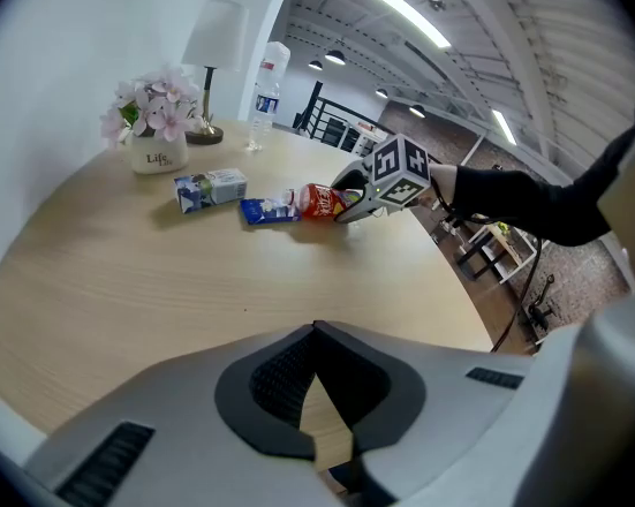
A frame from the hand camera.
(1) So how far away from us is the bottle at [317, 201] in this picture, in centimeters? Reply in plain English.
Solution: From where the picture was taken, the bottle at [317, 201] is about 30.9cm away.
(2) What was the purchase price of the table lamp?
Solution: The photo cannot show its price.
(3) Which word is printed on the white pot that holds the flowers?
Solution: Life
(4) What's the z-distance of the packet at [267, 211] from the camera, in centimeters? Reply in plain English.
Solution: The camera's distance to the packet at [267, 211] comes out to 29.3cm.
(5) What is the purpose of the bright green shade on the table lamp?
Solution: The lampshade is white, not green.
